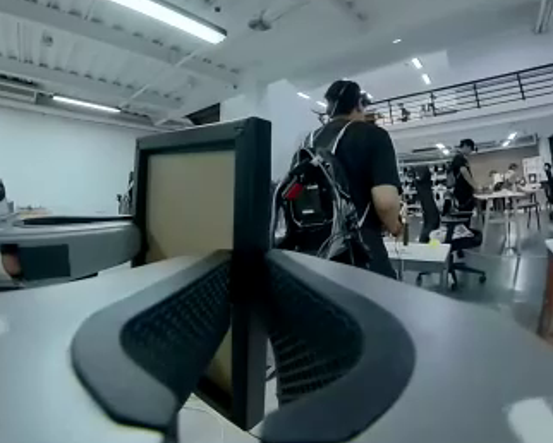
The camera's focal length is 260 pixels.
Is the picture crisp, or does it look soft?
It looks rather soft, with fine details smeared, especially in the background.

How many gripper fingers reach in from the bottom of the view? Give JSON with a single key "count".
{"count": 2}

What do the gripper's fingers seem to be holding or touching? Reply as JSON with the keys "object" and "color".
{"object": "rectangular frame with a beige panel", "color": "black"}

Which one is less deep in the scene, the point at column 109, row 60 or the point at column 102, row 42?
The point at column 102, row 42

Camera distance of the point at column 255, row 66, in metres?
2.97 m

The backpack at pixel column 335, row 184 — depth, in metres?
0.92 m

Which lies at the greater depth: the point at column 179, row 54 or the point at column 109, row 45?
The point at column 179, row 54

